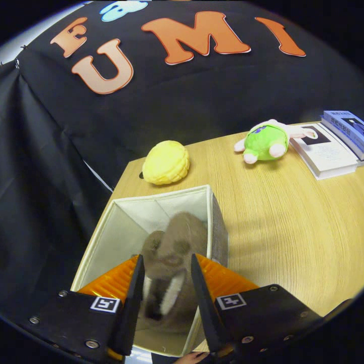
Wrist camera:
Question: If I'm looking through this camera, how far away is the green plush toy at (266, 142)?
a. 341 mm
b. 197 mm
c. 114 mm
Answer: a

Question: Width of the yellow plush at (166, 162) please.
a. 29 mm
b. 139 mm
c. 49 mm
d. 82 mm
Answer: b

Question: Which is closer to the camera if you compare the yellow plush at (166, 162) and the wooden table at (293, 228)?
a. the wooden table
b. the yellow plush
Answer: a

